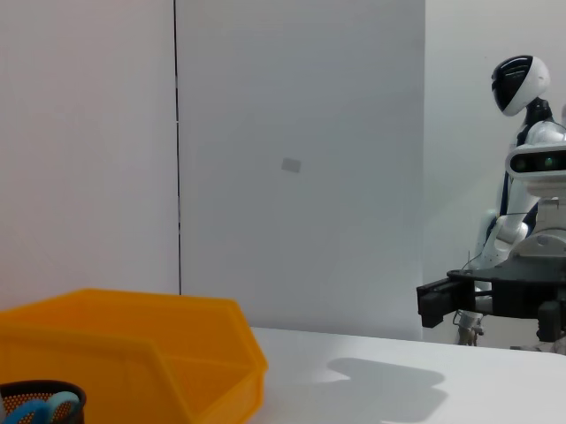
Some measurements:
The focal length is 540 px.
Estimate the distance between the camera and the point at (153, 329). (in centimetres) 54.7 cm
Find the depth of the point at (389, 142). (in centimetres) 82.4 cm
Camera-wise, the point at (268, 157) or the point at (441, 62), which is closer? the point at (268, 157)
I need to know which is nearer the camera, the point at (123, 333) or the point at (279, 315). the point at (123, 333)
